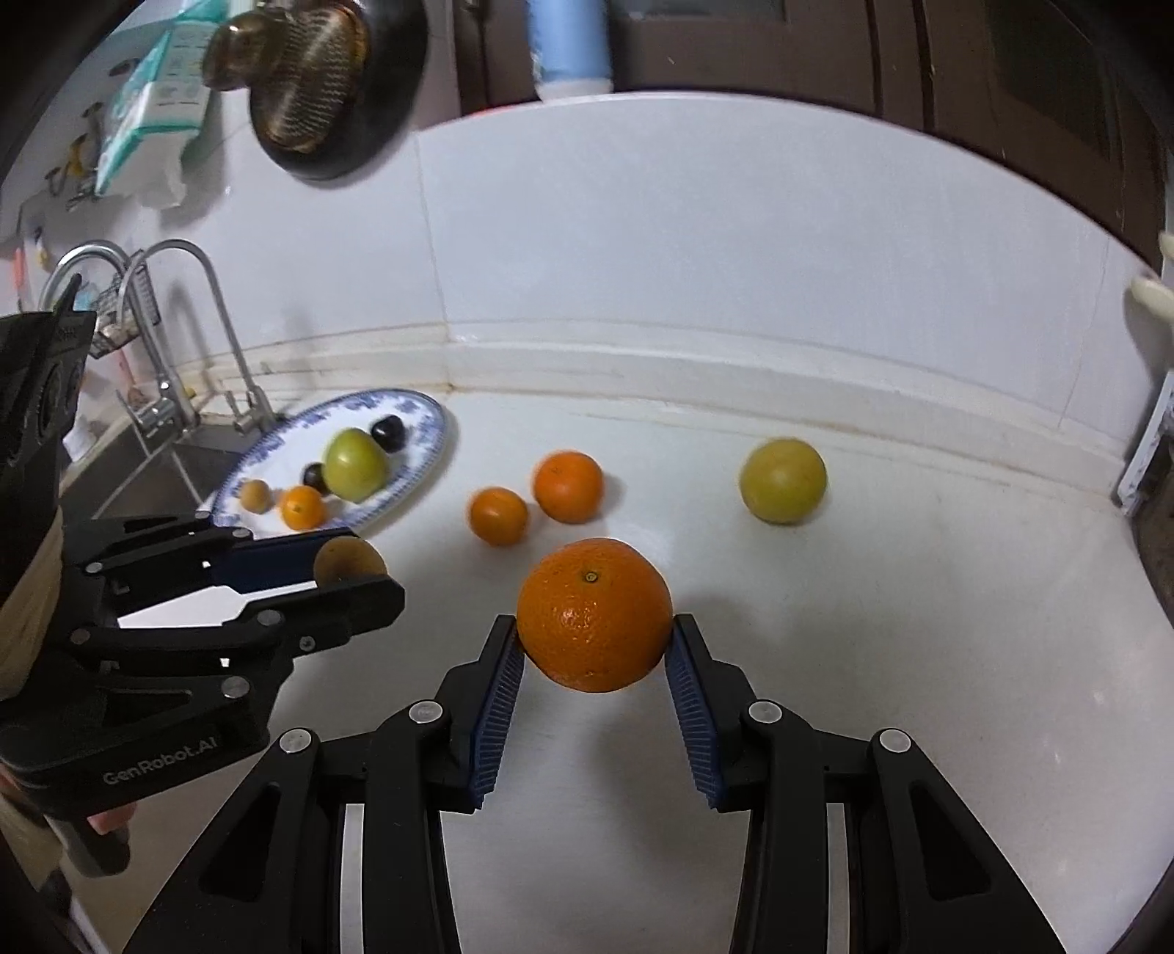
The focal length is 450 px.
Vertically in the image, from the faucet to the large orange near column 595, row 615: up or down?
Answer: down
Must the faucet go left or right to be in the horizontal centre of the picture?
Answer: right
Check this for me: is the large orange near column 595, row 615 wider than 2 cm?
Answer: yes
Horizontal direction for moving the faucet to the large orange near column 595, row 615? (left/right)
Answer: right
